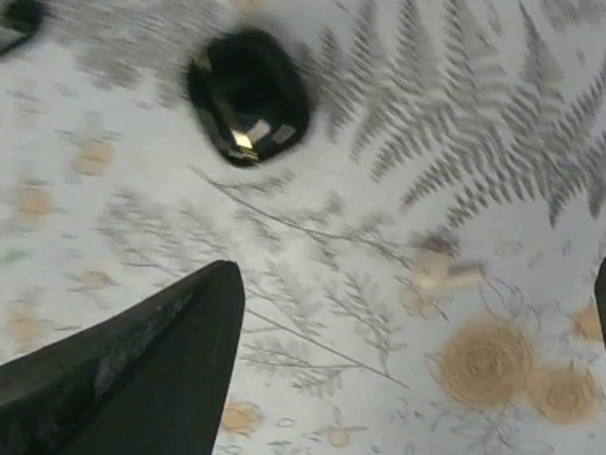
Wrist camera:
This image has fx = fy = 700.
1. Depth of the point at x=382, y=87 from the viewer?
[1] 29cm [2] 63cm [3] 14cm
1
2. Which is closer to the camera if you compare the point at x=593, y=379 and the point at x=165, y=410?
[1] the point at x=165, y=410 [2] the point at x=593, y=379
1
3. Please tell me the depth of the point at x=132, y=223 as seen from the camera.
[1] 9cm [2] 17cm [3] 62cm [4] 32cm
4
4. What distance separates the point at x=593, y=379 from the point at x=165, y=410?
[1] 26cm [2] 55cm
1
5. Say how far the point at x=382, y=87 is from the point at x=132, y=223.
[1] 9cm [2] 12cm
2
